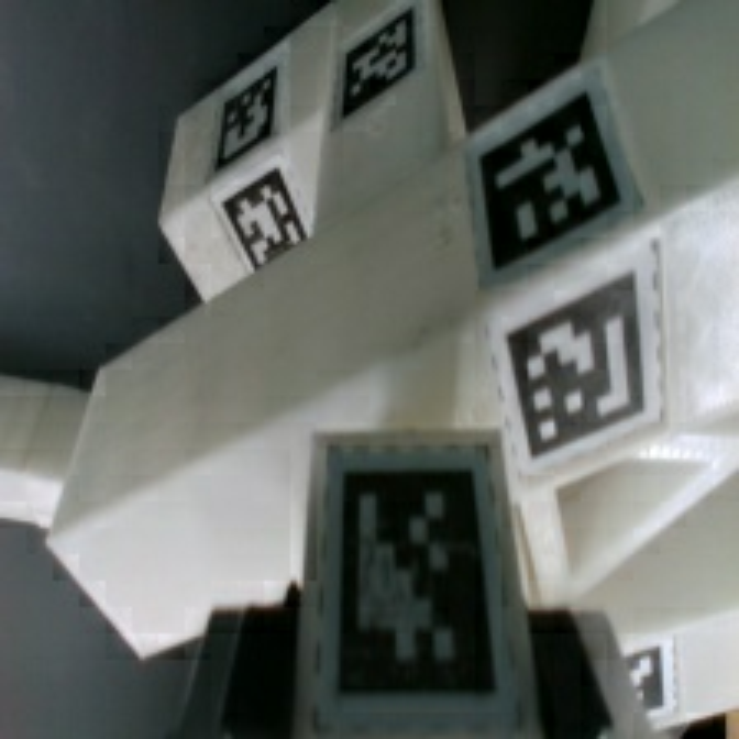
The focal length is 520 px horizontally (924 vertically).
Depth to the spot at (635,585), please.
Around 12.1 cm.
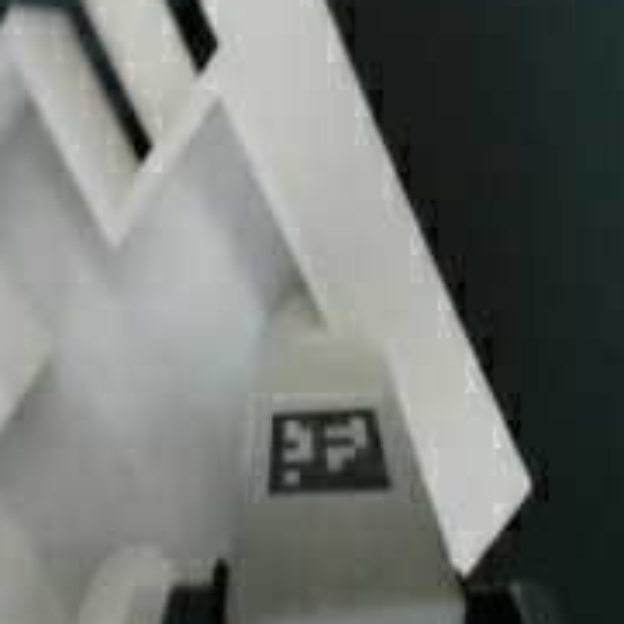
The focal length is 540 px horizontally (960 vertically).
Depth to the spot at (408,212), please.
Around 12.5 cm.
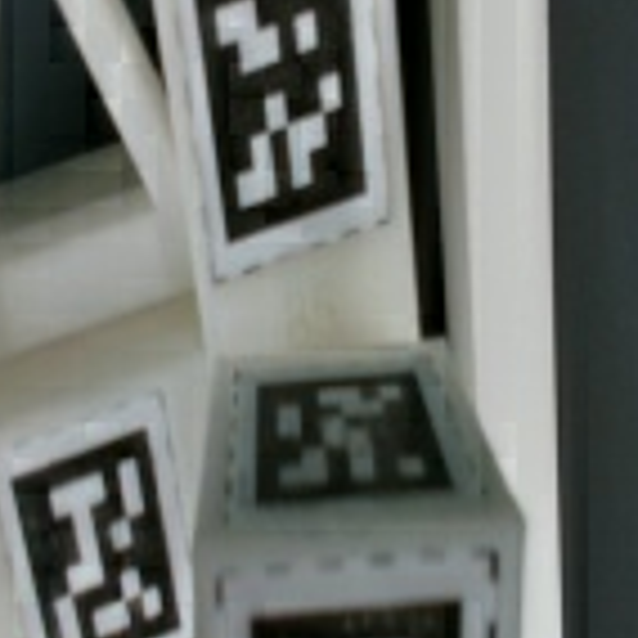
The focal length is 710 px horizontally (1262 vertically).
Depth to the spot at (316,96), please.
Around 9.7 cm.
